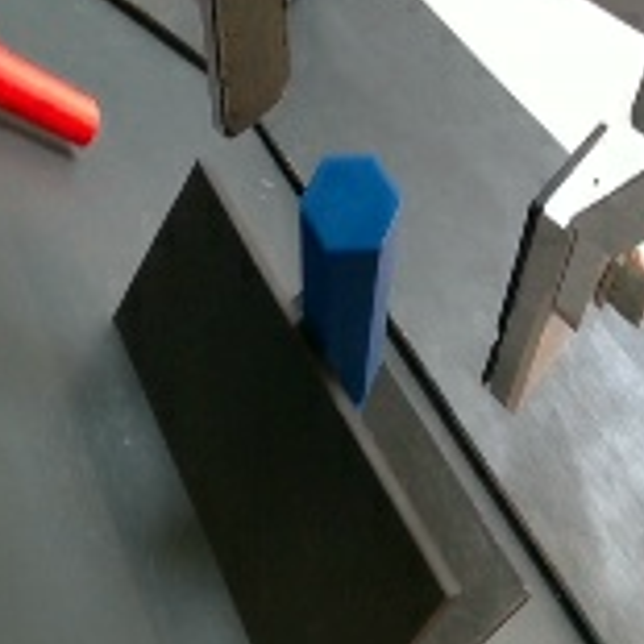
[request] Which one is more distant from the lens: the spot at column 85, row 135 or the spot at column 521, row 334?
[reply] spot at column 85, row 135
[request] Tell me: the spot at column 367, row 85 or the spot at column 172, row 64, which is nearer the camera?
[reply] spot at column 172, row 64
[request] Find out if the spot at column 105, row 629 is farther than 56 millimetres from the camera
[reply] Yes
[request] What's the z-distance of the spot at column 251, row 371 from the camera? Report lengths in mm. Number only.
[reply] 173
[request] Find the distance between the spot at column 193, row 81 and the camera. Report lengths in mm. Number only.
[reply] 474
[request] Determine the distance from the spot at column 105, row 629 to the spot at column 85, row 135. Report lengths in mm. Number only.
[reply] 166
